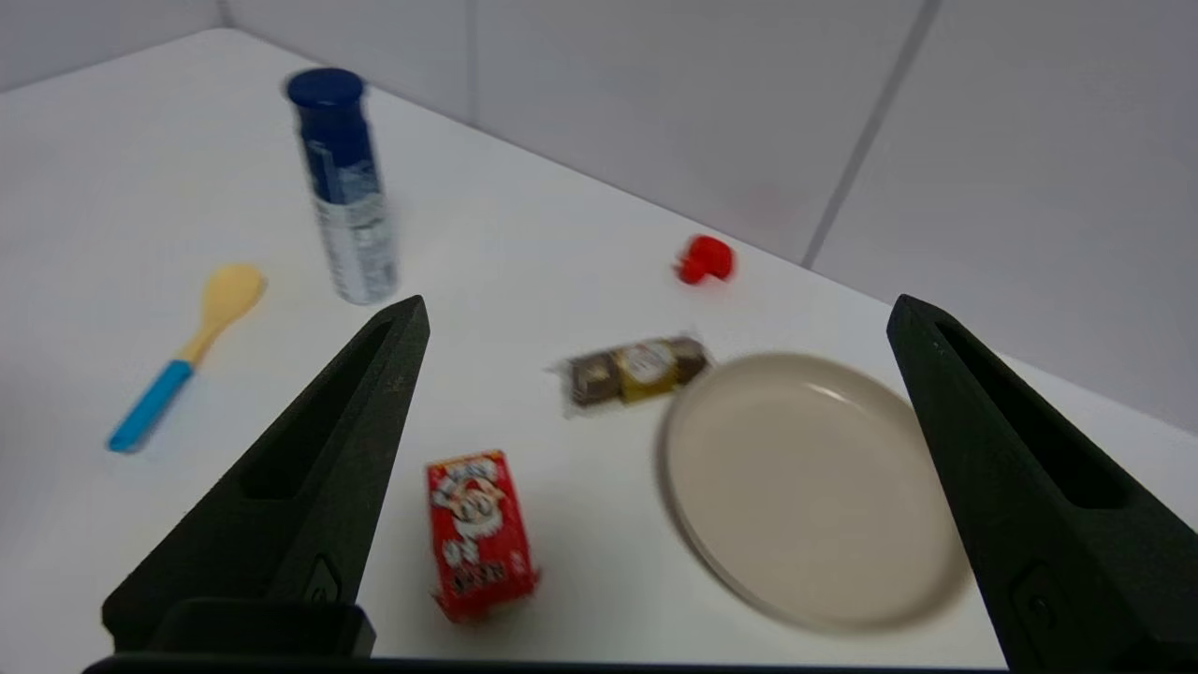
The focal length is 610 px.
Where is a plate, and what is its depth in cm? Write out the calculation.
Pixel: (811, 487)
Opposite edges: (754, 355), (851, 632)
Span in pixels = sqrt((851 - 754)**2 + (632 - 355)**2) = 293 px
True span ~ 19.9 cm
Depth = focal length * true span / span in pixels = 610 * 19.9 / 293 = 41.4 cm
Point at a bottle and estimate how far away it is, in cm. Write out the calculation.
Pixel: (342, 186)
Opposite edges: (312, 194), (380, 177)
Span in pixels = sqrt((380 - 312)**2 + (194 - 177)**2) = 70 px
True span ~ 4.6 cm
Depth = focal length * true span / span in pixels = 610 * 4.6 / 70 = 40.1 cm
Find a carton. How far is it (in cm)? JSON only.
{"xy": [477, 533], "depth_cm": 35.0}
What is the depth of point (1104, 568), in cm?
6.9
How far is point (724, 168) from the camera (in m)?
0.59
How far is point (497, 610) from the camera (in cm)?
35.1
